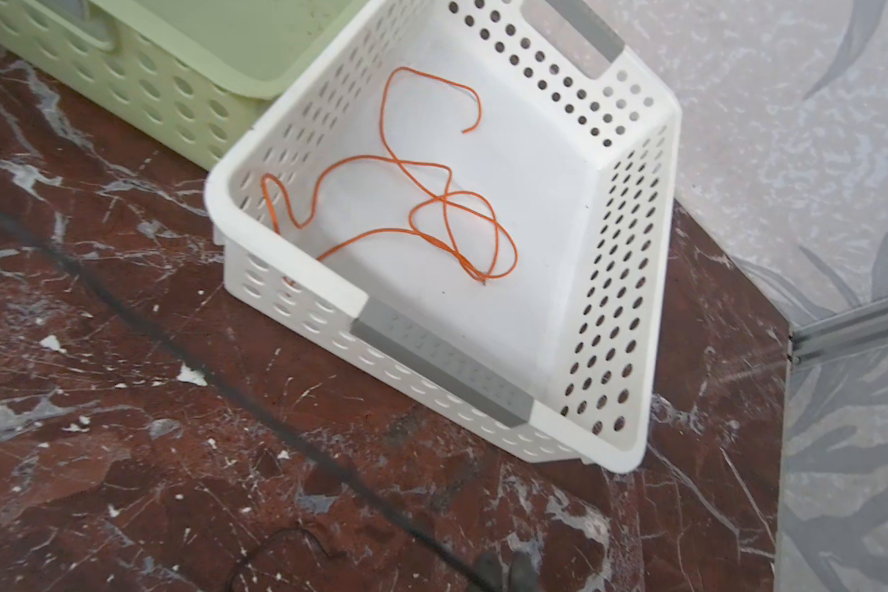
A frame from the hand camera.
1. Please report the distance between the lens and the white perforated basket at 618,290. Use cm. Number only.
30.4
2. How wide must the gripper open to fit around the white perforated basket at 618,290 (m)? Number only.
0.213
